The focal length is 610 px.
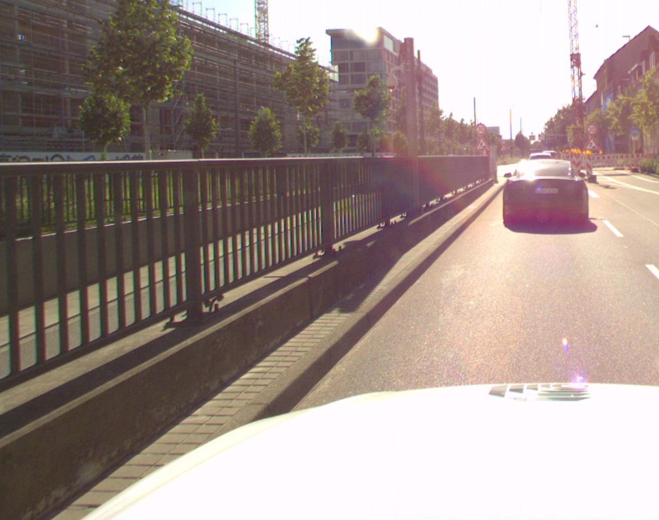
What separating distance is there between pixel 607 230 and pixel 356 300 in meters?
7.14

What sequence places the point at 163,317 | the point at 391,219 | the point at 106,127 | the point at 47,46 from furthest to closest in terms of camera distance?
the point at 47,46, the point at 106,127, the point at 391,219, the point at 163,317

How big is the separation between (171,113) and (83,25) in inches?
609

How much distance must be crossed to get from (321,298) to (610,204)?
554 inches

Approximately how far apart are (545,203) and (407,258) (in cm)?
528

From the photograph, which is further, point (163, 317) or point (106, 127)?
point (106, 127)

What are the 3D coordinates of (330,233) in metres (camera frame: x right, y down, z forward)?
(0.04, -0.27, 6.65)

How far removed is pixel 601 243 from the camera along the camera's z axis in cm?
968

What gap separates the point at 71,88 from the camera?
69638mm

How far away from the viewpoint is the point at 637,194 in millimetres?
20014

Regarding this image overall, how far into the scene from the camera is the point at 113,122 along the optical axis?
39.4 m

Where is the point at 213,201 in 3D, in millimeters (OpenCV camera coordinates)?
(-716, -401, 4496)

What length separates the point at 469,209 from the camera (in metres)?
15.2

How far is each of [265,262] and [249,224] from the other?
0.43m

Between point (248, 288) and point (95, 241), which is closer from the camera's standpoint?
point (95, 241)

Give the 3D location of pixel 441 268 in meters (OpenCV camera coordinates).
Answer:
(1.50, 0.15, 8.29)

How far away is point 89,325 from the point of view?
3.47 metres

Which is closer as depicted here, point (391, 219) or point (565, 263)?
point (565, 263)

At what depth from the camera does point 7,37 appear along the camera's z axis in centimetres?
6107

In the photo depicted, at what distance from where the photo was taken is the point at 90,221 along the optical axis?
3448mm

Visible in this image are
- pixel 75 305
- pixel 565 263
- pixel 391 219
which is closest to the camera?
pixel 75 305

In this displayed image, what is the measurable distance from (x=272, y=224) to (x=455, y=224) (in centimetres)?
733

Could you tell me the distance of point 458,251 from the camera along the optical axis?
31.9ft
